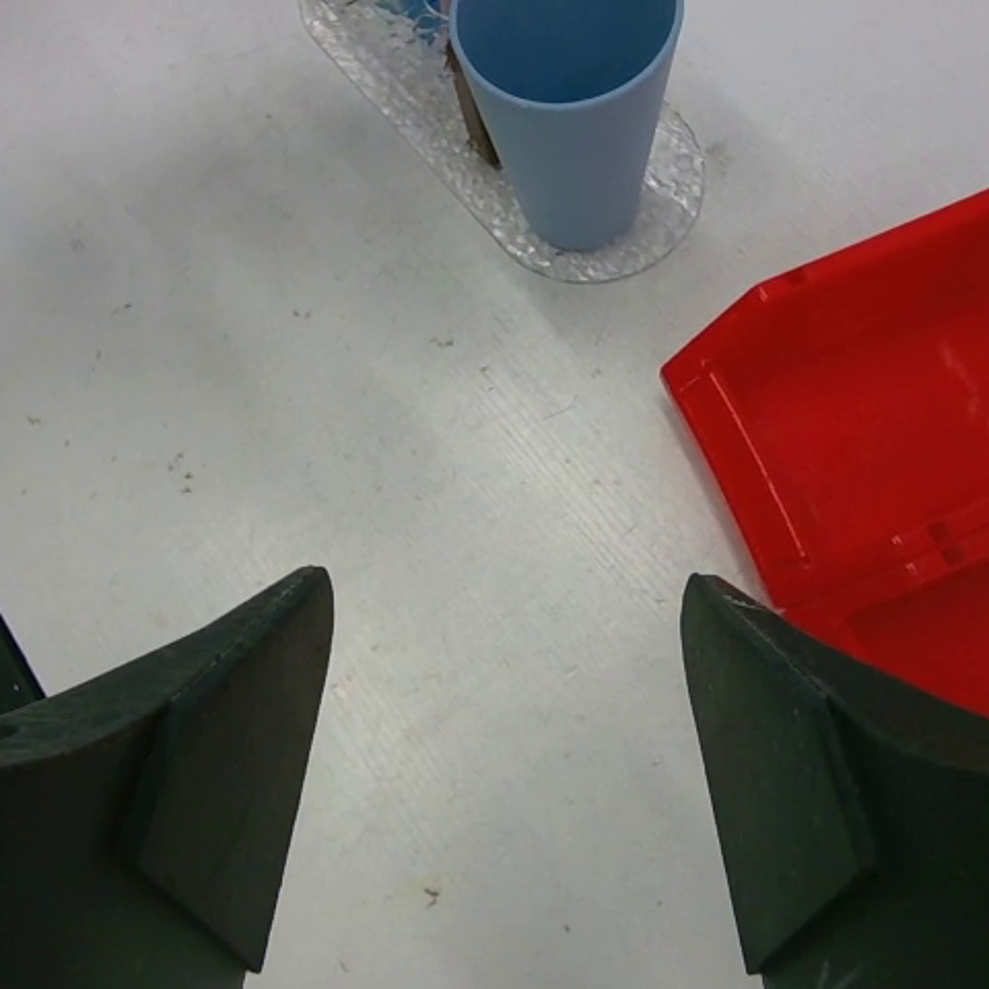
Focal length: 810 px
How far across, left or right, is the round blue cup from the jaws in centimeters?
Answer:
Right: 2.5 cm
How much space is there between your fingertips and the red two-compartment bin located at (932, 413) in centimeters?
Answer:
30.9 cm
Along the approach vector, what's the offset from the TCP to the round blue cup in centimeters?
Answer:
30.9 cm
